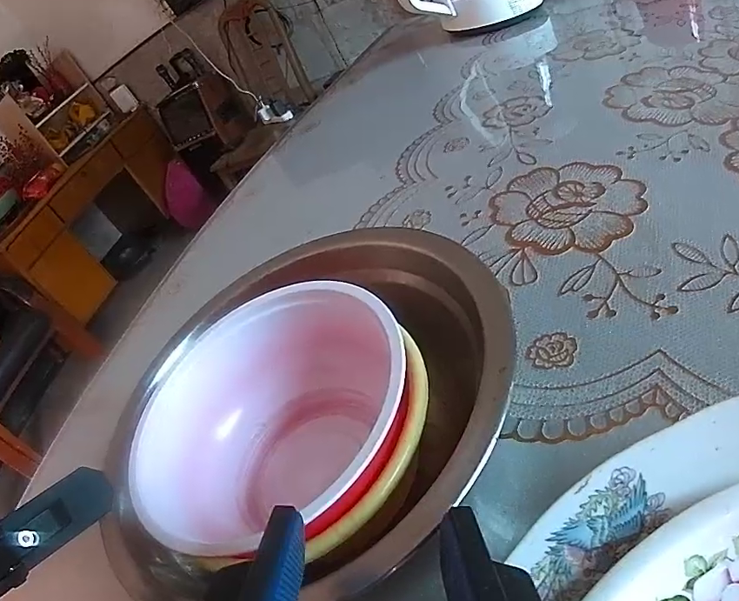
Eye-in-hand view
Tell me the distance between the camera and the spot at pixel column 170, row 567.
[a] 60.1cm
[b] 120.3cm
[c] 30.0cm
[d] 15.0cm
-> [d] 15.0cm
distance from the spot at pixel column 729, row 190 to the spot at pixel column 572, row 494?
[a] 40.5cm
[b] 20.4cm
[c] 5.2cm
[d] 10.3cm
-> [b] 20.4cm
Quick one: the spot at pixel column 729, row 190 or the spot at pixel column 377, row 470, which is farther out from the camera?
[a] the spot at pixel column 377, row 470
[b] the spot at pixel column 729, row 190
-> [b] the spot at pixel column 729, row 190
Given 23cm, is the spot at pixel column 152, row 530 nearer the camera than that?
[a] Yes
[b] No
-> [a] Yes
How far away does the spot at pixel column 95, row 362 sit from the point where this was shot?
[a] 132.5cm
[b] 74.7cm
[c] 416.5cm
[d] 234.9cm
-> [d] 234.9cm
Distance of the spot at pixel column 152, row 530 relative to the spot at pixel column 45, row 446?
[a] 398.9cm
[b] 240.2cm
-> [b] 240.2cm
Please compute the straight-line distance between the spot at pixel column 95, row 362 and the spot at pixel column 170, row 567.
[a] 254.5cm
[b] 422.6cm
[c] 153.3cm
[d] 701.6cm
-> [a] 254.5cm
